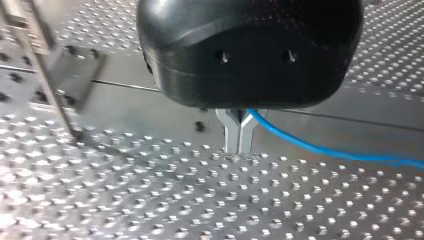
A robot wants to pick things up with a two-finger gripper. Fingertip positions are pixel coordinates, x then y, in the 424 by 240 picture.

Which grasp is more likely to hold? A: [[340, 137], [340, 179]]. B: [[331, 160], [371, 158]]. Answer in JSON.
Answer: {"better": "A", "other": "too_narrow"}

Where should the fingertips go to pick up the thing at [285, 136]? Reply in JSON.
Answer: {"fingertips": [[334, 172], [336, 140]]}

